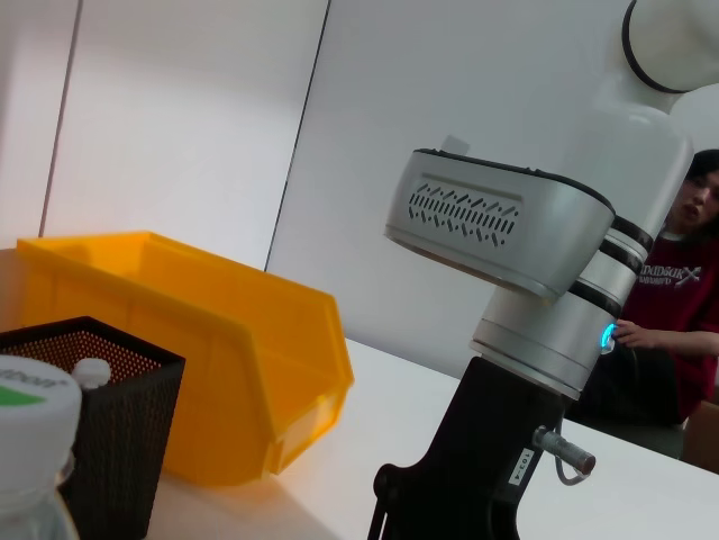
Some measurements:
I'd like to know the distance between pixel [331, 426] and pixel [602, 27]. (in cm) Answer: approximately 51 centimeters
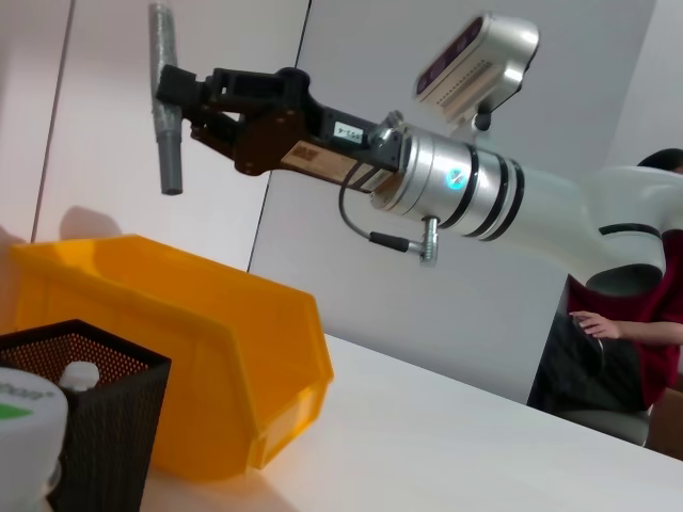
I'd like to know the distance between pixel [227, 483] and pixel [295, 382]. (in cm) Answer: approximately 10 centimeters
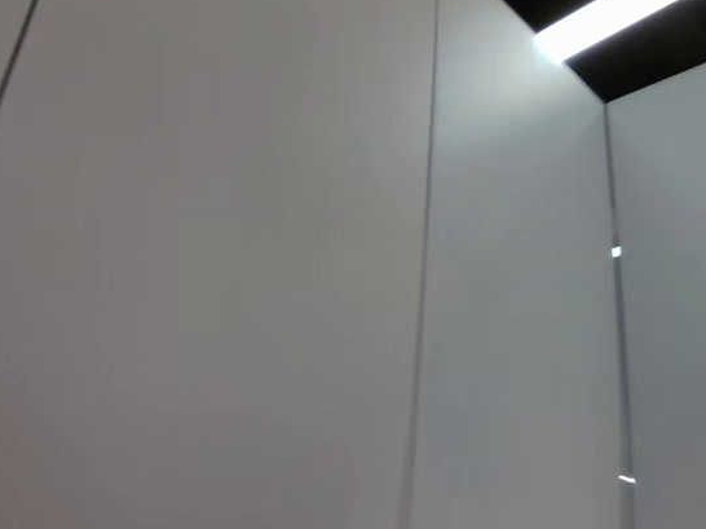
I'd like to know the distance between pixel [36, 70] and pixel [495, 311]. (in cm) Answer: approximately 51 centimeters
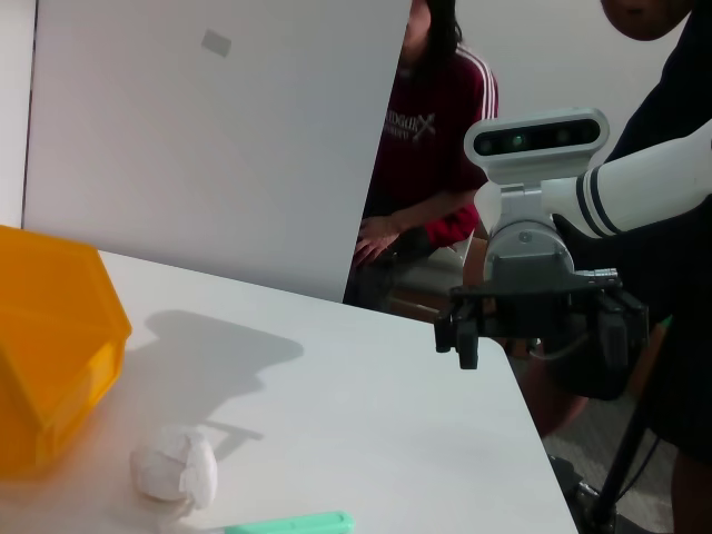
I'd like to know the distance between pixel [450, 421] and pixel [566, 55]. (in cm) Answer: approximately 200 centimeters
